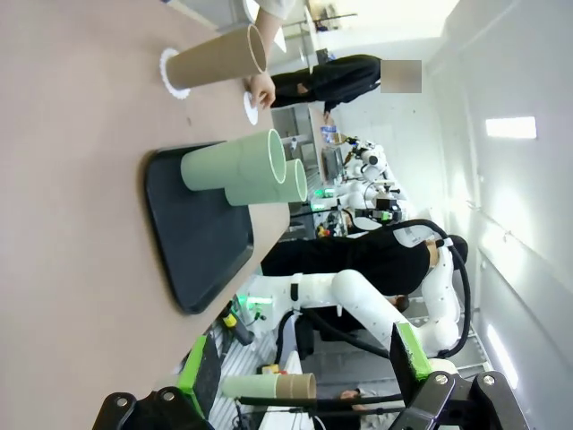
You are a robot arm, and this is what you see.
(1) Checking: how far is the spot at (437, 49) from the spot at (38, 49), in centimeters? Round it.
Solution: 484 centimeters
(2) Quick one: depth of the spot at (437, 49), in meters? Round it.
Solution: 3.80 meters
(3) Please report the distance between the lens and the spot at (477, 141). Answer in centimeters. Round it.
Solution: 333 centimeters
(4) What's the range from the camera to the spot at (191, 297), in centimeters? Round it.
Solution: 50 centimeters
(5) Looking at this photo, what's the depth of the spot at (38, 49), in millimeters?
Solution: 241 millimeters
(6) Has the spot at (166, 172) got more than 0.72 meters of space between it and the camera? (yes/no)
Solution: no
